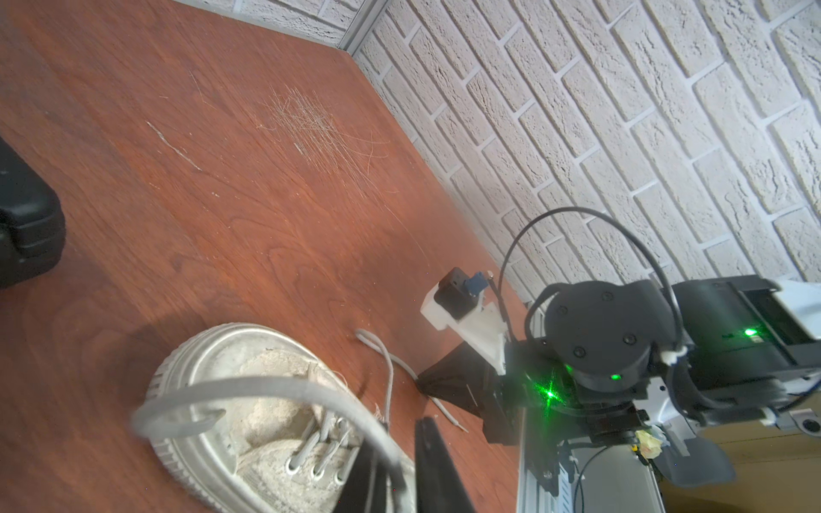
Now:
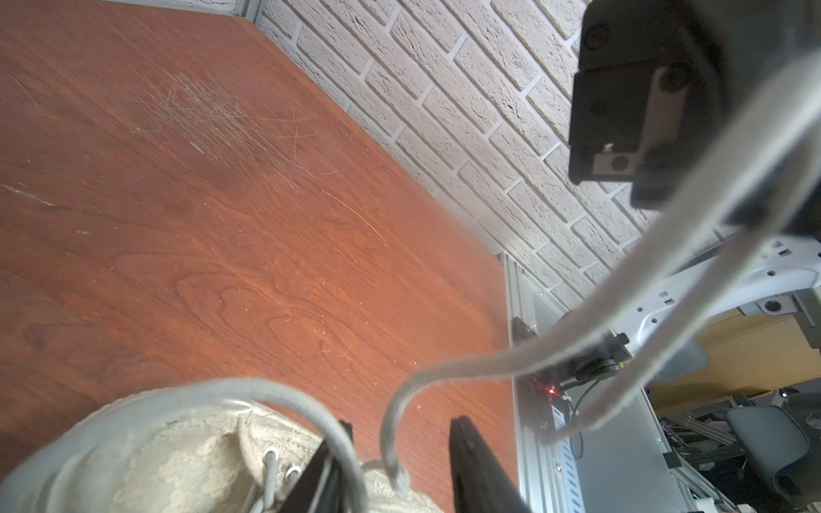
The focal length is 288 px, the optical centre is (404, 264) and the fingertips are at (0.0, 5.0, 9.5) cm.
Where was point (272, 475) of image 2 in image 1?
[328, 417]
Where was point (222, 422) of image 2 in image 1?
[299, 363]
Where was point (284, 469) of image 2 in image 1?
[336, 416]
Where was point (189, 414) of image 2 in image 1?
[279, 348]
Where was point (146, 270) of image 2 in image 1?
[250, 234]
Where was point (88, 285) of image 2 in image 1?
[213, 235]
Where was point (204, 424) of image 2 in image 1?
[287, 359]
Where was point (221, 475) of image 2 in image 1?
[288, 406]
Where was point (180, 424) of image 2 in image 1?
[273, 353]
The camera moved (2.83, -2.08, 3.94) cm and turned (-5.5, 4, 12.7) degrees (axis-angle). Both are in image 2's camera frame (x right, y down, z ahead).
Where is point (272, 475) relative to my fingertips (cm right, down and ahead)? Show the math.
Same point in image 1: (328, 417)
Lens distortion: small
With the camera's turn undone = (328, 417) rotated by (5.5, -4, -12.7) degrees = (342, 400)
Shift in y = 400 − 475 = -75 px
Pixels from centre = 400 − 264 = 136 px
Depth = (focal length × move down − pixels from centre × move ahead) / shift = (288 × (-2.08) − 136 × 3.94) / (-75) = (-599.04 − 535.84) / (-75) = -1134.88 / (-75) = 15.1 cm
Right of the camera ≈ -7.0 cm
Down from the camera ≈ 10.3 cm
From the fingertips = (right, down, depth) − fingertips = (-7.0, 10.3, 15.1) − (0.0, 5.0, 9.5) = (-7.0, 5.3, 5.6) cm
Is that point where the fingertips would close? no
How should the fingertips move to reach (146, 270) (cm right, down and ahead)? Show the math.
Same point in image 1: (250, 234)
Lens distortion: small
With the camera's turn undone = (250, 234) rotated by (5.5, -4, -12.7) degrees = (215, 243)
Shift in x = 215 − 146 = 69 px
Pixels from centre = 215 − 404 = -189 px
Depth = (focal length × move right − pixels from centre × move ahead) / shift = (288 × 2.83 − (-189) × 3.94) / 69 = (815.04 − (-744.66)) / 69 = 1559.7 / 69 = 22.6 cm
Right of the camera = (x − centre x) × depth / focal length = (146 − 404) × 22.6 / 288 = -20.2 cm
Down from the camera = (y − centre y) × depth / focal length = (270 − 264) × 22.6 / 288 = 0.5 cm
From the fingertips = (right, down, depth) − fingertips = (-20.2, 0.5, 22.6) − (0.0, 5.0, 9.5) = (-20.2, -4.5, 13.1) cm
Is that point where the fingertips would close? no
